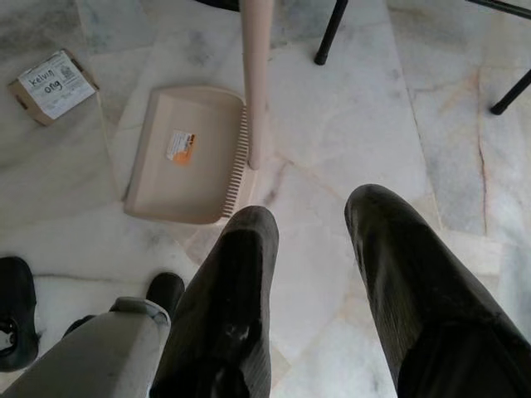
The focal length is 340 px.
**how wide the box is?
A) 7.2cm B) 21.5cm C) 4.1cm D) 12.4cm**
D

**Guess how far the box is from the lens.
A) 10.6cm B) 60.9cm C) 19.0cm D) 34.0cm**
B

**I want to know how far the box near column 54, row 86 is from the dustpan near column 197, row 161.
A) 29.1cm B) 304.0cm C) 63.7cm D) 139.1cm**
A

